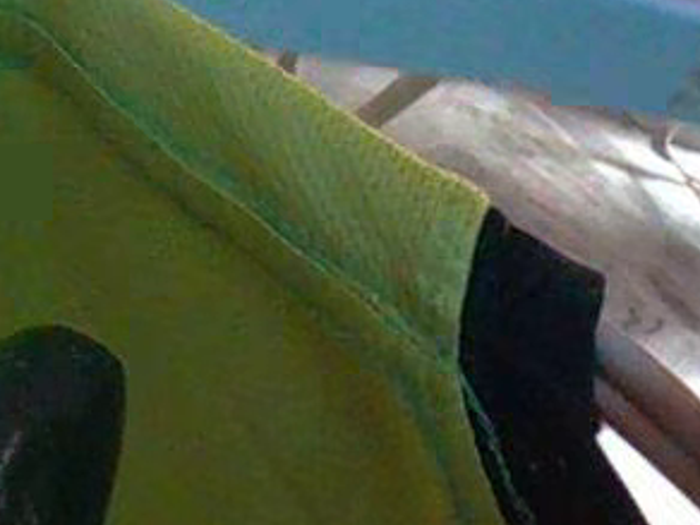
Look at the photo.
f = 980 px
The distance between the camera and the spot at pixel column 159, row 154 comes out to 0.120 m.
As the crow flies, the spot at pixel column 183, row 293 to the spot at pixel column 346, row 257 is 0.025 m.
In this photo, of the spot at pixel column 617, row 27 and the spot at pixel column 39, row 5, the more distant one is the spot at pixel column 617, row 27.
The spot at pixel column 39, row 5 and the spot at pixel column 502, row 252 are 0.074 m apart.
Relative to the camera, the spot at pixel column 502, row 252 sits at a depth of 0.101 m.
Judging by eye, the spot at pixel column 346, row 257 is 0.104 m from the camera.
